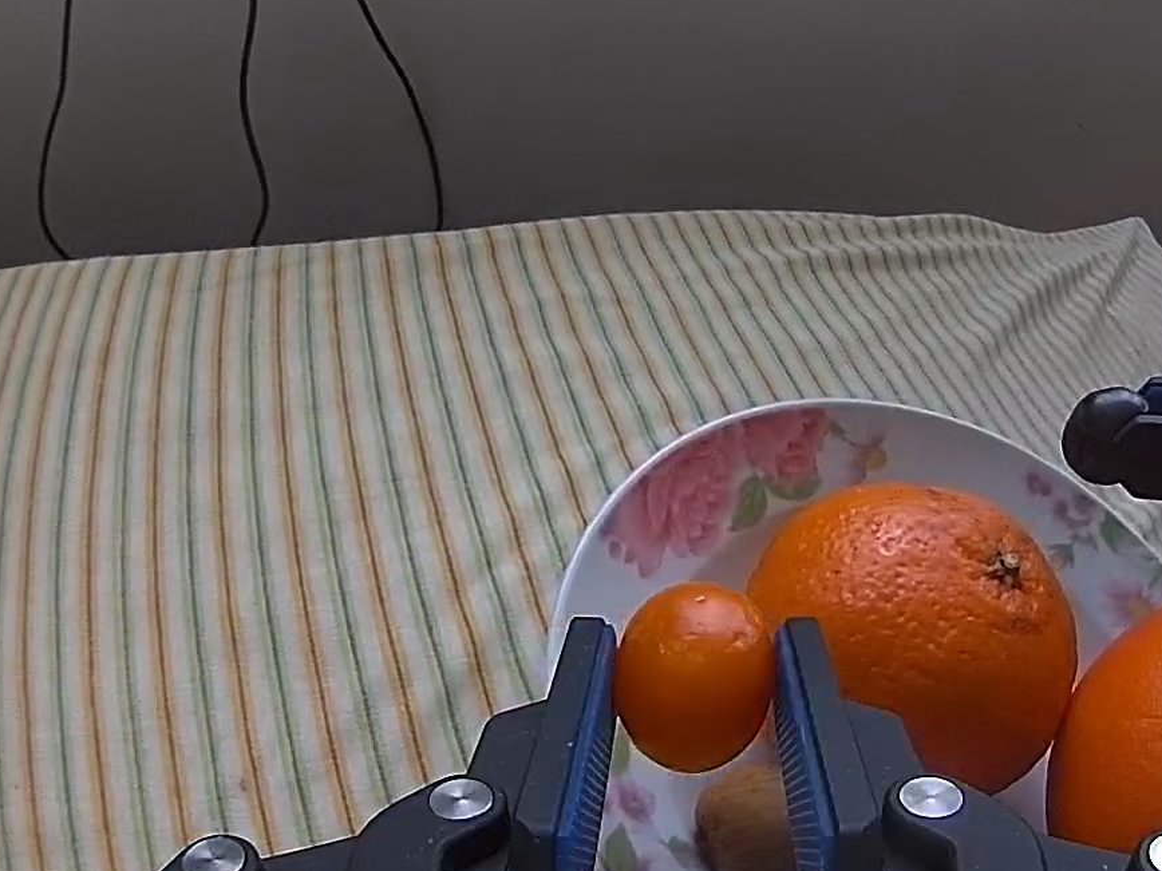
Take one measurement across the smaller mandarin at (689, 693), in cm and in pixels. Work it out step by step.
True size ≈ 2.8 cm
Endpoints: (673, 770), (714, 584)
Size in pixels = √((714 − 673)² + (770 − 584)²) = 190 px
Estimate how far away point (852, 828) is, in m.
0.076
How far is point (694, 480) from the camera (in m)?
0.200
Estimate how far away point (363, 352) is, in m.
0.238
